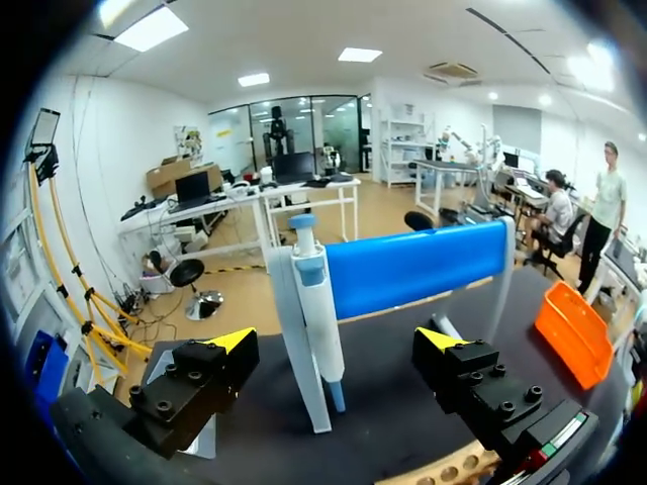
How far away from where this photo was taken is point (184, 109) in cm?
271.9

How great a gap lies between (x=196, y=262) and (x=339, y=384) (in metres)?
1.67

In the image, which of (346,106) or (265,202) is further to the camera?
(346,106)

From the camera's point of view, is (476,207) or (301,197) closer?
(476,207)

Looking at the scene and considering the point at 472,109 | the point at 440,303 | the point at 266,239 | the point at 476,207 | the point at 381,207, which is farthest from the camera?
the point at 472,109

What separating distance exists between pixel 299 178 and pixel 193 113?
3.85m

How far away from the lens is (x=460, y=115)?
12.522ft

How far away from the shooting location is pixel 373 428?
24.2 cm

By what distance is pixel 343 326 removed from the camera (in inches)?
16.96

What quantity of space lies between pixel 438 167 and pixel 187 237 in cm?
338.5

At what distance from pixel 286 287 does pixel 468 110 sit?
618.5 centimetres

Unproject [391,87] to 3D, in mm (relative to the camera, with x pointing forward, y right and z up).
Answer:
(3418, 1210, 3498)

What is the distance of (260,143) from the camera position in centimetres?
475.6

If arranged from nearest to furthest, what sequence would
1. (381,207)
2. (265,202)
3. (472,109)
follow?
(265,202) → (381,207) → (472,109)

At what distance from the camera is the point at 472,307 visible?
0.43 meters

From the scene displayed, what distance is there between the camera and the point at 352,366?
34.9cm

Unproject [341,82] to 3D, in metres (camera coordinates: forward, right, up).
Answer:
(4.026, 0.167, 4.174)

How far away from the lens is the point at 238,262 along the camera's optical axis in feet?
6.96

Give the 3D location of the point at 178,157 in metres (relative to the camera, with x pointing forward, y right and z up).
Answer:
(2.757, -2.739, 1.687)

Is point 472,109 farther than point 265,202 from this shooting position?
Yes

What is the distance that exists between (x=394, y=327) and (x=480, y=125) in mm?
6317

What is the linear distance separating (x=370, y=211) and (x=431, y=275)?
299.8cm

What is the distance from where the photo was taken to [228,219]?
128.13 inches
